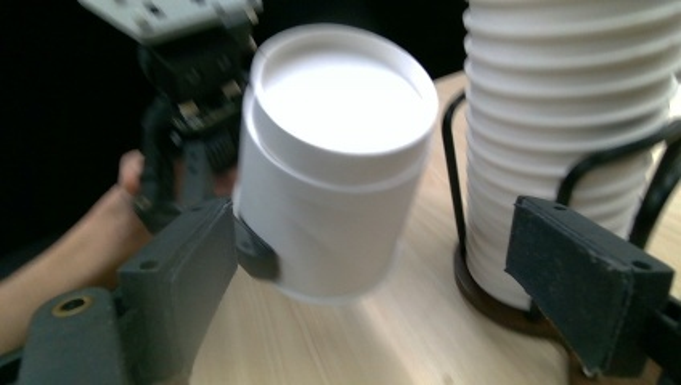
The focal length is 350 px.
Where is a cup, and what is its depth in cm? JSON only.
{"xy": [334, 161], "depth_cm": 9.9}
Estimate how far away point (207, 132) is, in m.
0.19
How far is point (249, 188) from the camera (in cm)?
13.0
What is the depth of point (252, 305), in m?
0.28
